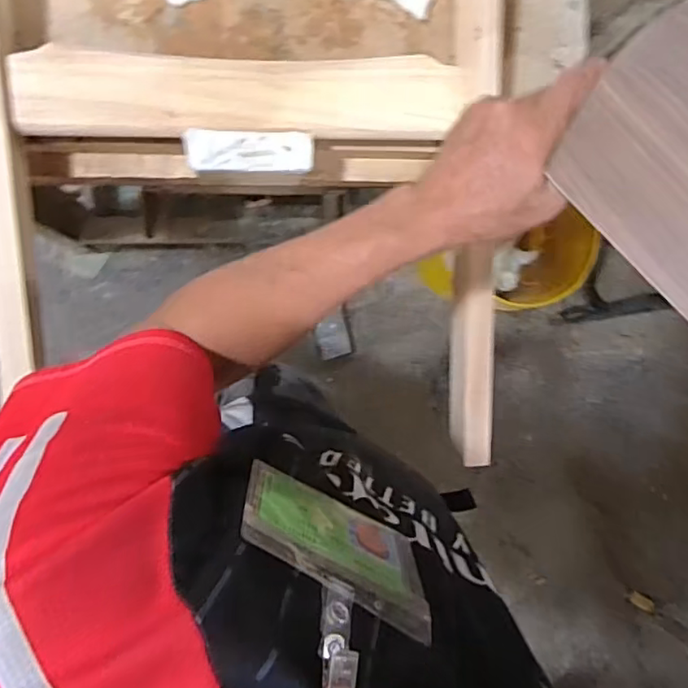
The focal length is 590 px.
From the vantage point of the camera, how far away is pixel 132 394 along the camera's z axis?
331 millimetres

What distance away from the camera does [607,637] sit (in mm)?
1615

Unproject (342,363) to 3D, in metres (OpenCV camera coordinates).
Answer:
(-0.003, 0.050, 1.563)

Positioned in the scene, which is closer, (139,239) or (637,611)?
(139,239)

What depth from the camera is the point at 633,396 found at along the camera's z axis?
1.664 meters

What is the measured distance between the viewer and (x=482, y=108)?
1.334 feet

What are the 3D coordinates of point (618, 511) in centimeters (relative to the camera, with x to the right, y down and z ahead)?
(74.5, 45.6, 161.3)

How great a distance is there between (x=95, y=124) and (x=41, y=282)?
95.6 centimetres

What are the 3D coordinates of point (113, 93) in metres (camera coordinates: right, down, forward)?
(-0.216, -0.235, 0.558)

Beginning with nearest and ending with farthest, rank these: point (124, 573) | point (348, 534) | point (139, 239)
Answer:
point (124, 573) < point (348, 534) < point (139, 239)

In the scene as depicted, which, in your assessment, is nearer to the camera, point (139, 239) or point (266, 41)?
point (266, 41)

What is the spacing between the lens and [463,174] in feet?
1.325

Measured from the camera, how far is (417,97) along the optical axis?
60.6 cm

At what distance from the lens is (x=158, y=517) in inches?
9.66

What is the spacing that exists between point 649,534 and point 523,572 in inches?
14.78

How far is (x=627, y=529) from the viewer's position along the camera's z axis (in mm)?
1620

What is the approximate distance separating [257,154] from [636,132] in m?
0.358

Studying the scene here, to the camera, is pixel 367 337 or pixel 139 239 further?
pixel 367 337

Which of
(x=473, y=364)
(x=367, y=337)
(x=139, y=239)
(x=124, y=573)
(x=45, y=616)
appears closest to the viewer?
(x=45, y=616)

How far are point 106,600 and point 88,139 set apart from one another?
53.3 centimetres

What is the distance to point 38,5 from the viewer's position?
1.946ft

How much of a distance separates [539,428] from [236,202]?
962 mm

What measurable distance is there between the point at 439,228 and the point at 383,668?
278mm
